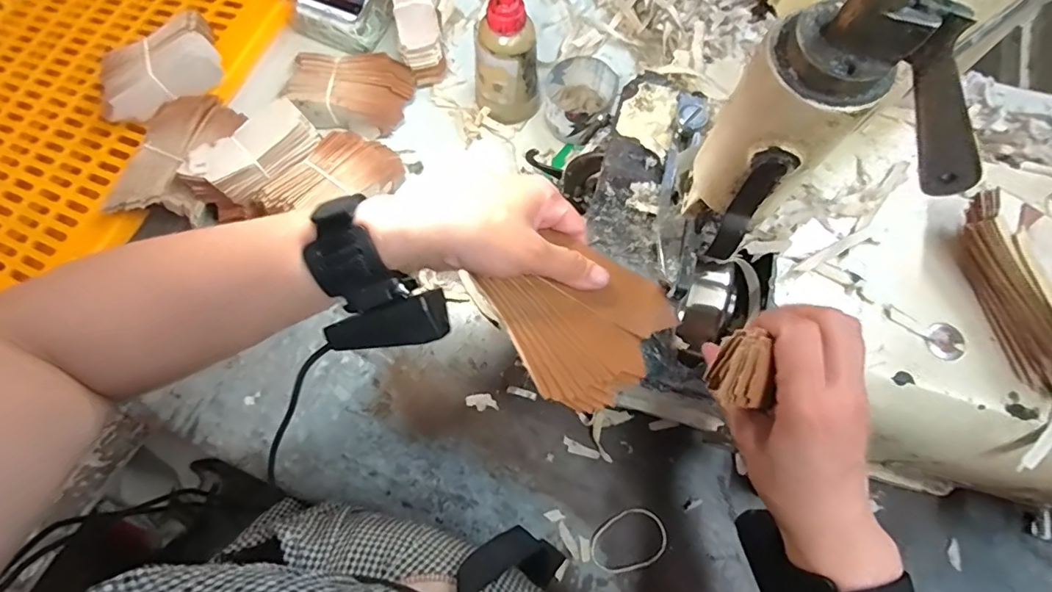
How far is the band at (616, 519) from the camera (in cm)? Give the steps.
Opposite edges: (589, 541), (668, 540)
Actual size: about 6.4 cm
Apparent size = sqrt((668 - 589)^2 + (541 - 540)^2) = 79 px
Focal length: about 510 px
Depth = focal length * actual size / apparent size = 510 * 6.4 / 79 = 41.3 cm
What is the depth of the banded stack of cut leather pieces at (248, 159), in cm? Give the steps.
Opposite edges: (198, 196), (298, 109)
Actual size: about 11.7 cm
Apparent size = sqrt((298 - 198)^2 + (196 - 109)^2) = 133 px
Depth = focal length * actual size / apparent size = 510 * 11.7 / 133 = 44.9 cm
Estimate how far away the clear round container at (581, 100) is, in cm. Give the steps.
Opposite edges: (581, 55), (581, 145)
Actual size: about 9.0 cm
Apparent size = 145 - 55 = 90 px
Depth = focal length * actual size / apparent size = 510 * 9.0 / 90 = 51.0 cm
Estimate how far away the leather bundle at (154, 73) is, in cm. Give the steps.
Opposite edges: (103, 112), (220, 56)
Actual size: about 12.4 cm
Apparent size = sqrt((220 - 103)^2 + (112 - 56)^2) = 130 px
Depth = focal length * actual size / apparent size = 510 * 12.4 / 130 = 48.6 cm
